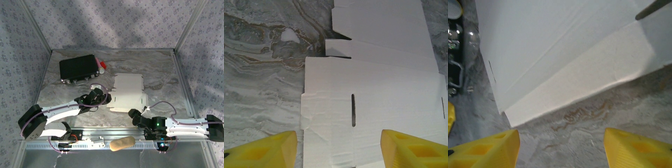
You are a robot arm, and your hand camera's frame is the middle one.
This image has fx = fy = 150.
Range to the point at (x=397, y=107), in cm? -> Approx. 21.4 centimeters.
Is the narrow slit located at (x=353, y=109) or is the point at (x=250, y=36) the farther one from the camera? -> The narrow slit located at (x=353, y=109).
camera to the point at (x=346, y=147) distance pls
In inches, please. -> Approx. 6.9 inches.
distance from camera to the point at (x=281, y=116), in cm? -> Approx. 15.4 centimeters.
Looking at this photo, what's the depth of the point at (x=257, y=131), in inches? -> Approx. 5.5 inches.
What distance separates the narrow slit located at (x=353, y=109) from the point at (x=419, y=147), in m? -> Approx. 0.114 meters.
